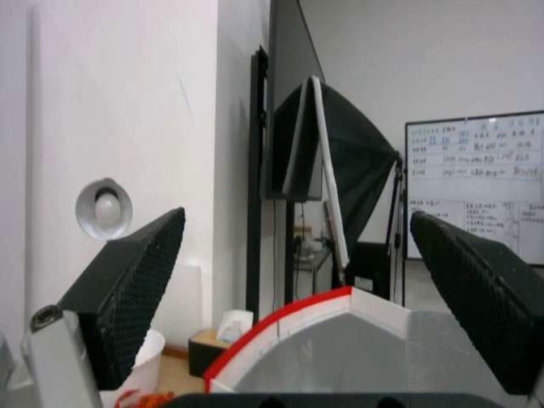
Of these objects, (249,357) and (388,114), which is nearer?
(249,357)

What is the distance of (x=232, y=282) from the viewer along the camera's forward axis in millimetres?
988

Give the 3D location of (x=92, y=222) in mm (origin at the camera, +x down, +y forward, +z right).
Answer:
(31, 661, -439)

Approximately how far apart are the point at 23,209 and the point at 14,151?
0.188m

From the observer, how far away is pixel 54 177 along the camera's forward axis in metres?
1.119

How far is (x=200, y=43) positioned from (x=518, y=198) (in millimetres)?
2429

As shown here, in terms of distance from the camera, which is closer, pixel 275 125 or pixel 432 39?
pixel 275 125

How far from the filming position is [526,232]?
81.19 inches

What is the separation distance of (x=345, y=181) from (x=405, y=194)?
1309 millimetres

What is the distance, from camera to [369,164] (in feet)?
4.178

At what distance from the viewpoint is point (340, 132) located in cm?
123.9

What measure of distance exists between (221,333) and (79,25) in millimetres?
1080

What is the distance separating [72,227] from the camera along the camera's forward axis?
1.077 metres

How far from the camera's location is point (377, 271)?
254.4cm

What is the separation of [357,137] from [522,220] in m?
1.736

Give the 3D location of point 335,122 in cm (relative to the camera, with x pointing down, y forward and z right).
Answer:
(-28.1, 123.4, 28.2)

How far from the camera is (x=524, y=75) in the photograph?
6.780ft

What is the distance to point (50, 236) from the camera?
1.118 m

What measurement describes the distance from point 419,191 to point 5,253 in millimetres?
2558

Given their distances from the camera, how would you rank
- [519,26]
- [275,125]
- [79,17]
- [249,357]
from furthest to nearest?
[519,26] → [79,17] → [275,125] → [249,357]

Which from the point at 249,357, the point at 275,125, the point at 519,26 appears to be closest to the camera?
the point at 249,357

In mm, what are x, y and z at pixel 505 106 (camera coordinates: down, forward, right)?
(-579, 2107, 1804)

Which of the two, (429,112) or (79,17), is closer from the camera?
(79,17)
